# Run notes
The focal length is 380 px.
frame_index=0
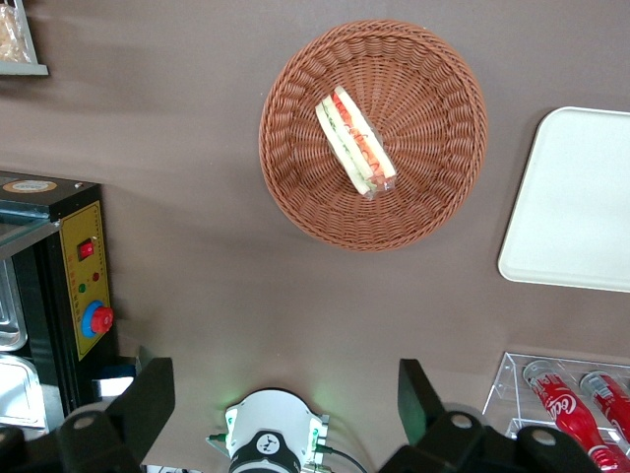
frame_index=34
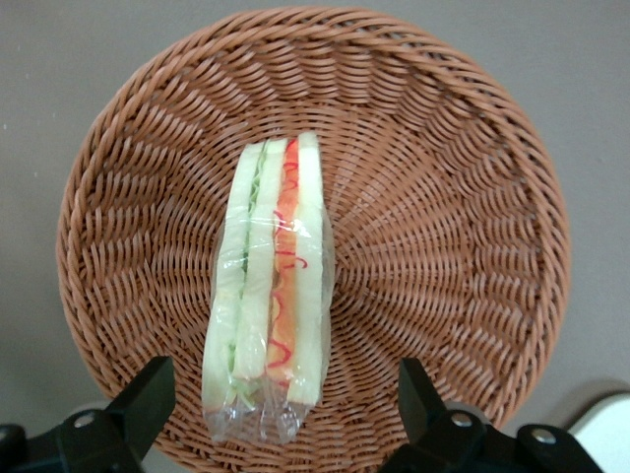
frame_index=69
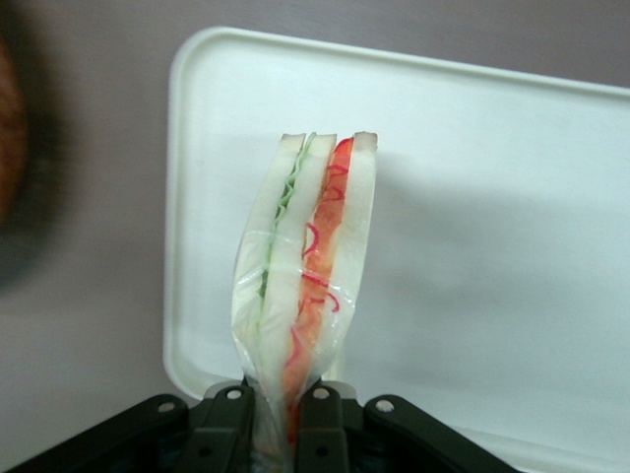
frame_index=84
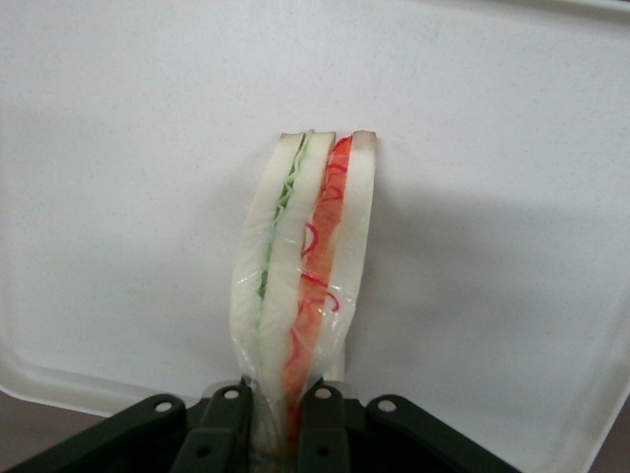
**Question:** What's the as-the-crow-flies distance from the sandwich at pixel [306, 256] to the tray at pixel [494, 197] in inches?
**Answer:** 4.4

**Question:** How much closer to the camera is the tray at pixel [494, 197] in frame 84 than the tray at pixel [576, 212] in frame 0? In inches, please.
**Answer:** 14.9

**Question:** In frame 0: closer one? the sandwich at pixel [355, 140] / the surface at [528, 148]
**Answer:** sandwich at pixel [355, 140]

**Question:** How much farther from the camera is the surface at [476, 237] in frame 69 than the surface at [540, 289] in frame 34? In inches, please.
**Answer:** 1.4

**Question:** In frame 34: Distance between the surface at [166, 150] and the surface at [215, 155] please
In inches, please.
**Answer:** 1.2

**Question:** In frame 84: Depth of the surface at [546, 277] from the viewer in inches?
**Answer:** 7.8

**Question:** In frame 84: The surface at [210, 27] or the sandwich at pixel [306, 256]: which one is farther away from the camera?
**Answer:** surface at [210, 27]

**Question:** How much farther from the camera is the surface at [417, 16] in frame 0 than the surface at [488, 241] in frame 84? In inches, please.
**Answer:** 11.2

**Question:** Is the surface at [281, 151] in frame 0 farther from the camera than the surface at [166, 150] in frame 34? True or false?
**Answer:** true

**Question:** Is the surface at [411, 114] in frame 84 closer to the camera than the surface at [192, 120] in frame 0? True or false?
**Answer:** true

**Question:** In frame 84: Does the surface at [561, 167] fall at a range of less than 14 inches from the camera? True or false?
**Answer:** true

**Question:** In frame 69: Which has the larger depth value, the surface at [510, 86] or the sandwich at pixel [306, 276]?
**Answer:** surface at [510, 86]

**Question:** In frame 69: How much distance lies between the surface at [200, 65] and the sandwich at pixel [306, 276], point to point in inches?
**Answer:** 6.8

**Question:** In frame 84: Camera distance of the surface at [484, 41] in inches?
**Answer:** 6.7

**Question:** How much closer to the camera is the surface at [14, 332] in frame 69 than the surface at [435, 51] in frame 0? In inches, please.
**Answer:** 4.7

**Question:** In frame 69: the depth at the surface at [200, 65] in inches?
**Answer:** 9.2

